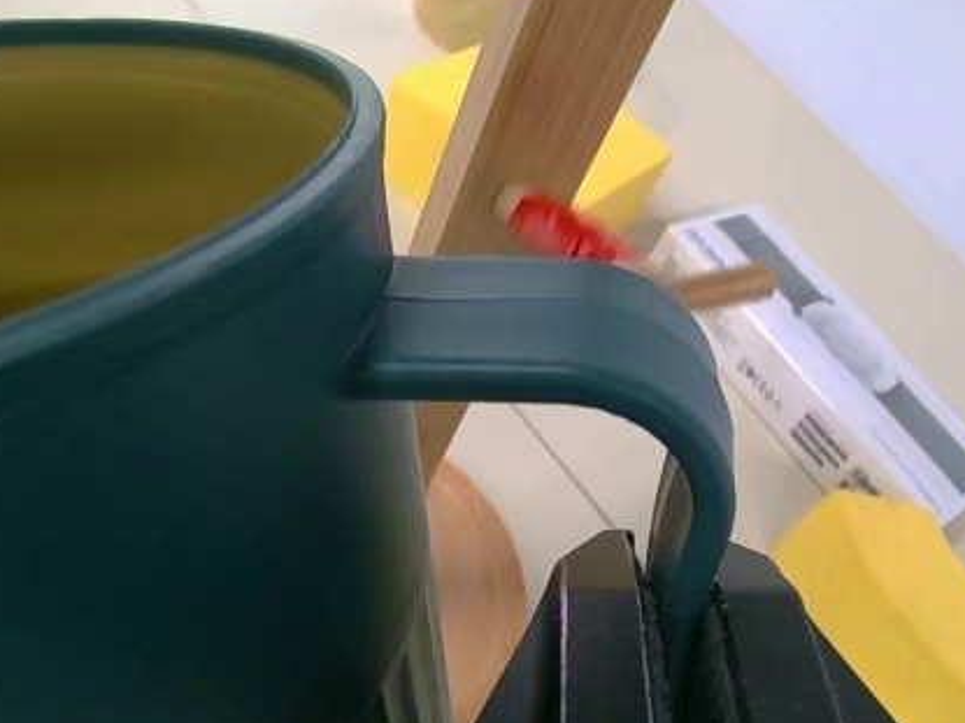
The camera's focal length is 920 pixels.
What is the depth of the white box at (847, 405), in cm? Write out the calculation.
True span ≈ 18.1 cm
Opposite edges: (682, 222), (950, 519)
Apparent span = √((950 − 682)² + (519 − 222)²) = 400 px
Distance from the camera = focal length × true span ÷ apparent span = 920 × 18.1 ÷ 400 = 41.6 cm
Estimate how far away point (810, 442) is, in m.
0.416
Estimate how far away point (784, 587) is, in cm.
8.0
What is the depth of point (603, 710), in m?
0.066
